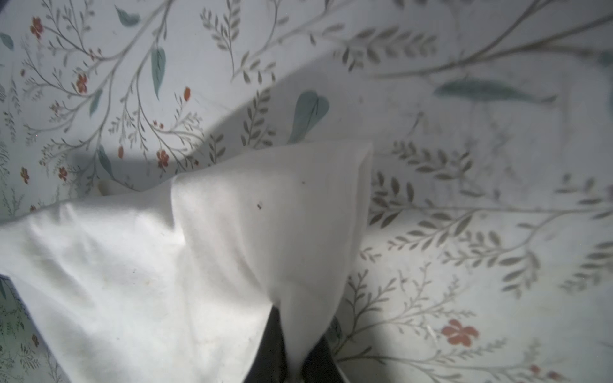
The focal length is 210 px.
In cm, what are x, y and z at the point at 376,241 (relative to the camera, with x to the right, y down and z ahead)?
(4.3, 2.7, 11.6)

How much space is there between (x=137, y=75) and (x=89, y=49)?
0.059 meters

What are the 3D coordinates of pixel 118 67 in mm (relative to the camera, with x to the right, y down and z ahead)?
(-139, -87, 168)

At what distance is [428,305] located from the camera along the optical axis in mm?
111

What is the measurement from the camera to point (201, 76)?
143mm

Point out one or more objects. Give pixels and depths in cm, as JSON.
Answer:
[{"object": "white shirt", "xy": [165, 265], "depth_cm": 14.8}]

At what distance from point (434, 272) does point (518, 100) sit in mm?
80

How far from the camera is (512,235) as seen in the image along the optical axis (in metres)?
0.097

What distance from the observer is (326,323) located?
80 mm

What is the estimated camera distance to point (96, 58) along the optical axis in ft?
0.575

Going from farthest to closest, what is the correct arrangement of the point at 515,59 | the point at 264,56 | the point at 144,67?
the point at 144,67, the point at 264,56, the point at 515,59

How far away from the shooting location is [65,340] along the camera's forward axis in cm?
17.6

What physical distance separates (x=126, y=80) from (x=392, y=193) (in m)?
0.206

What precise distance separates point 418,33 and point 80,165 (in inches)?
11.12

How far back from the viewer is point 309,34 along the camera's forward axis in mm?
116

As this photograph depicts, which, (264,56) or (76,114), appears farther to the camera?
(76,114)

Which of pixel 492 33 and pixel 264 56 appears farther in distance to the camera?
pixel 264 56

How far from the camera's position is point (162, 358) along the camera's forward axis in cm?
16.8
